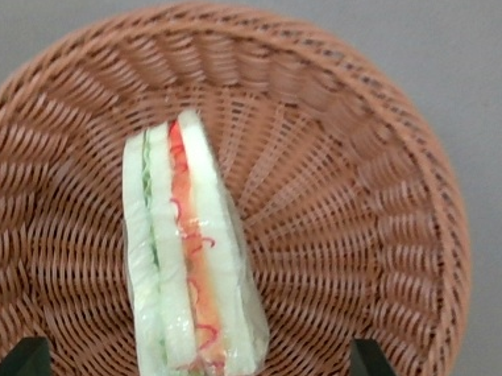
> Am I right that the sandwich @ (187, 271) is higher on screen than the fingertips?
yep
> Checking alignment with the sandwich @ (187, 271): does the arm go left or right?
left
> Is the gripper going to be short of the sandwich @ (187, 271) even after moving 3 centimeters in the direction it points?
yep
